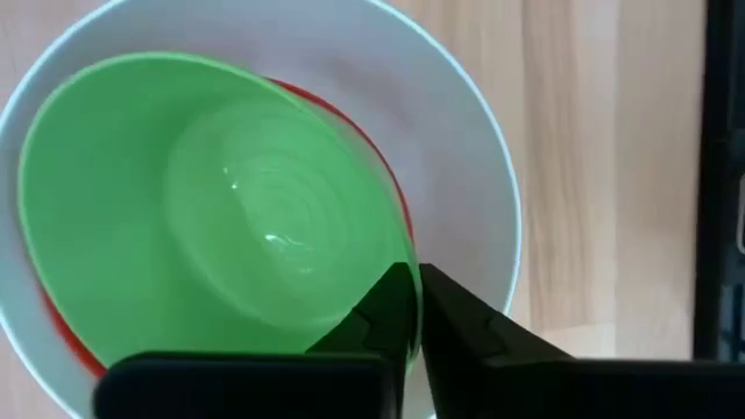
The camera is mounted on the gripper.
L/R offset from the jaws to the white bowl at <340, 47>: left 25 mm
the green bowl at <213, 220> in-plane fingertip correction: left 75 mm and up 2 mm
the green bowl at <213, 220> offset from the fingertips along pointing direction: 43 mm
the white bowl at <340, 47> ahead of fingertips along the tool axis: 78 mm
gripper line to the white bowl at <340, 47>, vertical (wrist cam): up 67 mm
